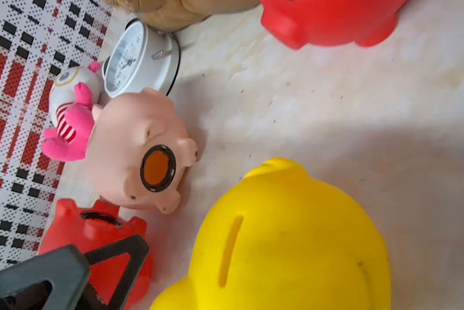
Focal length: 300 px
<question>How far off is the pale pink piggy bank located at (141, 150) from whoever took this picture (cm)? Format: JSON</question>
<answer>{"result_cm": 29.0}</answer>
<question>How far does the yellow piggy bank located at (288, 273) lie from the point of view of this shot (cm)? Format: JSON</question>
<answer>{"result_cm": 11.2}</answer>
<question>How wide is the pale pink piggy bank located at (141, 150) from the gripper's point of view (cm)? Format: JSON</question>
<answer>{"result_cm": 11.1}</answer>
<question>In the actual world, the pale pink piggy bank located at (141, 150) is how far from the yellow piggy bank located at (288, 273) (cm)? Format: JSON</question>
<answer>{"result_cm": 20.7}</answer>
